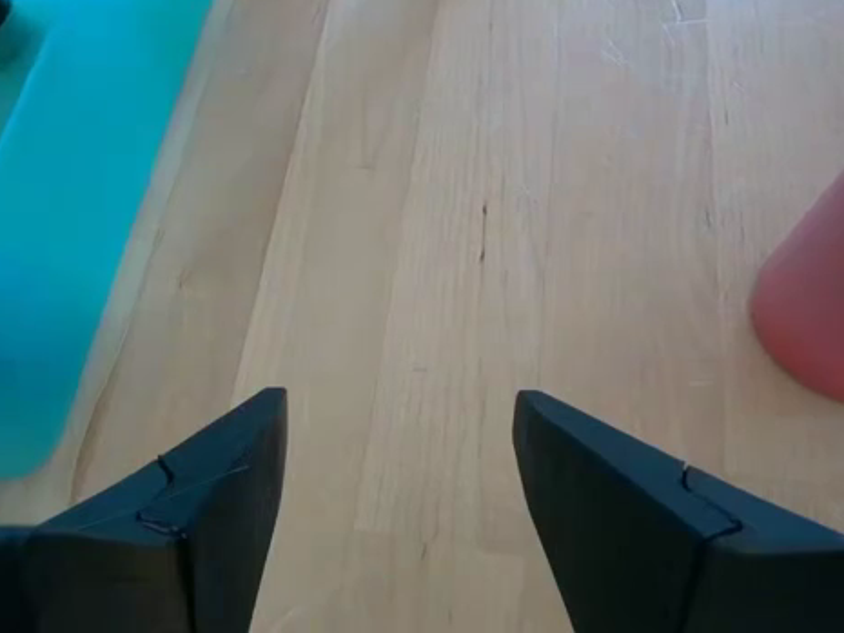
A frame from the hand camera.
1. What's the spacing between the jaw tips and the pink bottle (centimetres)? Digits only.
9.8
